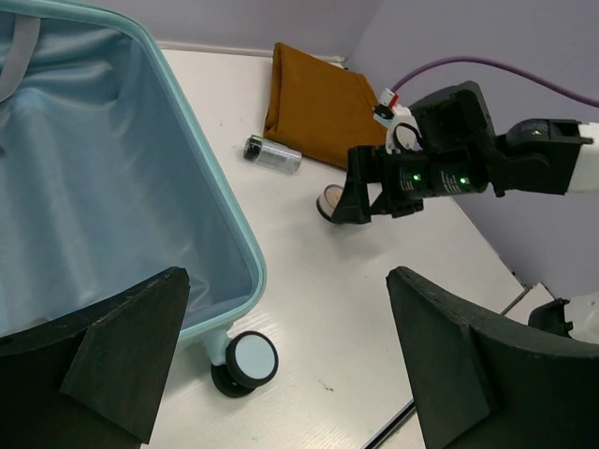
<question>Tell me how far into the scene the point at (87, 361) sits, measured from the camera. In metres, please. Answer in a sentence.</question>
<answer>The camera is separated from the point at (87, 361) by 0.08 m.</answer>
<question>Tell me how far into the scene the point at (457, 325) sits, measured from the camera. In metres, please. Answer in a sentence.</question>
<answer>The camera is separated from the point at (457, 325) by 0.08 m.</answer>
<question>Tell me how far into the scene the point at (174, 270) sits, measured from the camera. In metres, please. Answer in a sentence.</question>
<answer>The camera is separated from the point at (174, 270) by 0.14 m.</answer>
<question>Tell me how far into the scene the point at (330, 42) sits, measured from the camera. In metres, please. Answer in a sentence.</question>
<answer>The camera is separated from the point at (330, 42) by 0.91 m.</answer>
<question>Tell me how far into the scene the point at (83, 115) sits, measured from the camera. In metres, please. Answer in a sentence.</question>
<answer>The camera is separated from the point at (83, 115) by 0.47 m.</answer>
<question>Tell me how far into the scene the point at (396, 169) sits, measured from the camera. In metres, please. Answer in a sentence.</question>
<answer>The camera is separated from the point at (396, 169) by 0.47 m.</answer>
